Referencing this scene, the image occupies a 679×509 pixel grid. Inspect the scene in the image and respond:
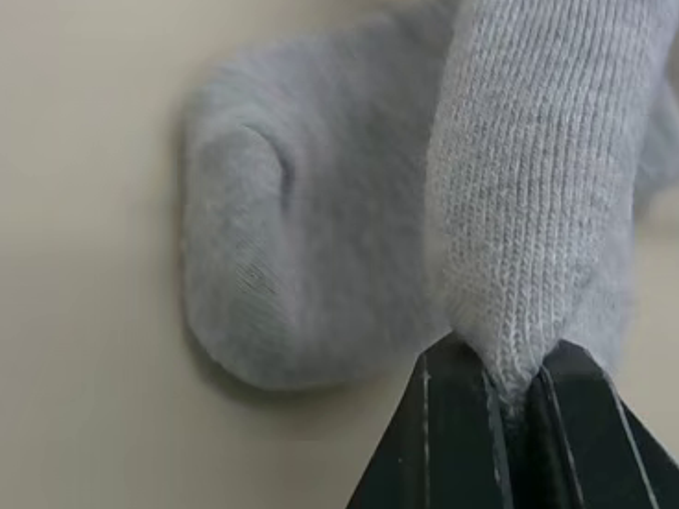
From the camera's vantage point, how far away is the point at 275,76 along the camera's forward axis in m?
0.151

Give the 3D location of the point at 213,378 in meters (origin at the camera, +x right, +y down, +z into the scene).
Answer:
(-0.021, 0.021, 0.125)

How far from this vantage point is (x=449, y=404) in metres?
0.072

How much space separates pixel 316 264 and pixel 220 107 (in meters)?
0.035

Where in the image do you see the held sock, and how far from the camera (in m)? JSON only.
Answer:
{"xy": [561, 128], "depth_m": 0.091}

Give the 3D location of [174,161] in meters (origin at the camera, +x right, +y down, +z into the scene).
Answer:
(-0.029, -0.017, 0.135)

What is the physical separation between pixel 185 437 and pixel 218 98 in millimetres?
64

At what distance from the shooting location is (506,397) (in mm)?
76

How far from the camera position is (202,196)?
0.438ft

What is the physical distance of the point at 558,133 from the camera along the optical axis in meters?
0.090

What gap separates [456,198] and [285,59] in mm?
77

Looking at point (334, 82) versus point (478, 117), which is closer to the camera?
point (478, 117)

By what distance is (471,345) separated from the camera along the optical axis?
80 mm

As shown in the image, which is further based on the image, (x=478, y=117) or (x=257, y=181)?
(x=257, y=181)

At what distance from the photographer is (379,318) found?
0.140m

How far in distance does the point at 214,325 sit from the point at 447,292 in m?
0.054

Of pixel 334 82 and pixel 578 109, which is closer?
pixel 578 109

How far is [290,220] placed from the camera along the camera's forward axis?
0.140 metres
